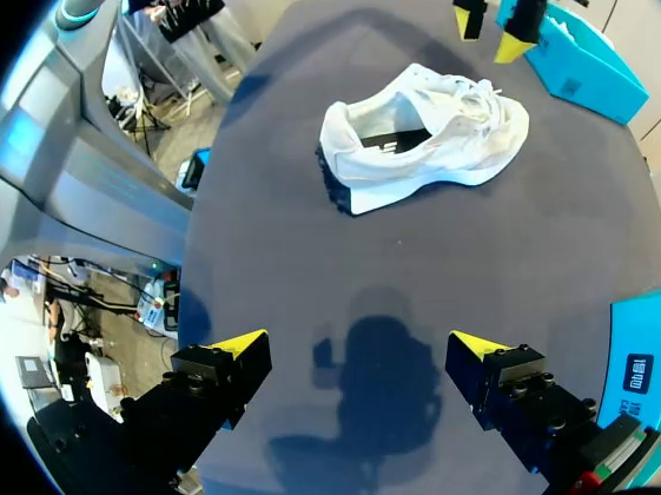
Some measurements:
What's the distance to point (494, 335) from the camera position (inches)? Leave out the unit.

8.7

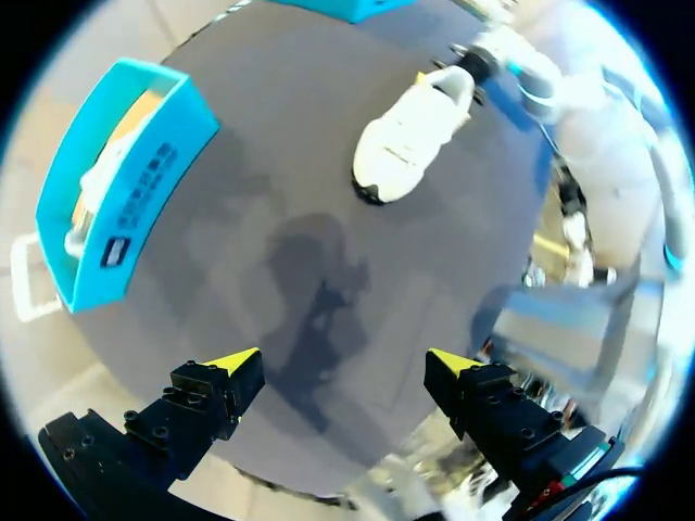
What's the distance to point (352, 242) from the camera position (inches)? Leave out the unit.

13.4

